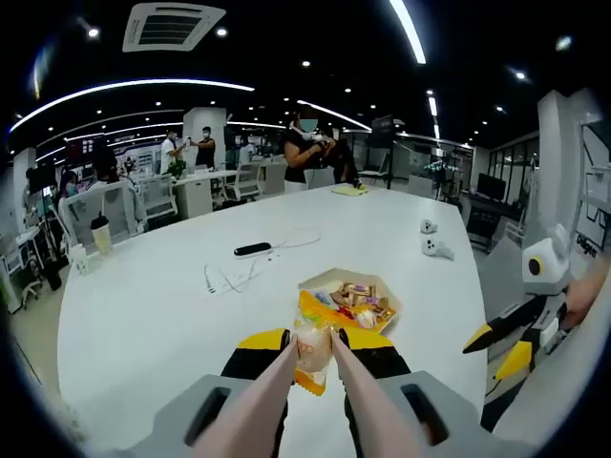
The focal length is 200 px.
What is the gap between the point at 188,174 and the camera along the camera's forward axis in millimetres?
3003

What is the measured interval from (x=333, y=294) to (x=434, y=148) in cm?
598.9

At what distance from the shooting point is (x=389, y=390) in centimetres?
4.7

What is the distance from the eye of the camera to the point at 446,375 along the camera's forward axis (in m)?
0.22

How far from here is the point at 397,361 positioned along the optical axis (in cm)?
6.5

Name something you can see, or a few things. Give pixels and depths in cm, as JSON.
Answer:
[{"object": "white table", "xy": [154, 304], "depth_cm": 33.6}, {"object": "hexagonal tray", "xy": [382, 286], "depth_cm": 41.8}]

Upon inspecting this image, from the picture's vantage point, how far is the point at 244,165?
110.58 inches

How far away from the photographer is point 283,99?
4601 mm

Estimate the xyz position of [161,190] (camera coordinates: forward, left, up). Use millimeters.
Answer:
(2061, 1927, 572)

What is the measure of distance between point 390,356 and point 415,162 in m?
5.76

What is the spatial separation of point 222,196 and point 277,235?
2.75 m

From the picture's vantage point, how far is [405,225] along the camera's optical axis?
0.90m

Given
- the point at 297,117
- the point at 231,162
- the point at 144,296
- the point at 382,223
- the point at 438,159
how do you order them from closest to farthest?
the point at 144,296 → the point at 382,223 → the point at 297,117 → the point at 231,162 → the point at 438,159

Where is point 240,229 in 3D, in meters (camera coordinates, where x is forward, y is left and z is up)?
(0.763, 0.277, 0.019)

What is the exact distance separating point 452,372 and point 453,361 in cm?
2.8

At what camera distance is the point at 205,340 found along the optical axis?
0.946 ft

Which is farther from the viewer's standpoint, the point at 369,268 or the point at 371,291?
the point at 369,268

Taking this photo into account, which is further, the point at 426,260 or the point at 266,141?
the point at 266,141
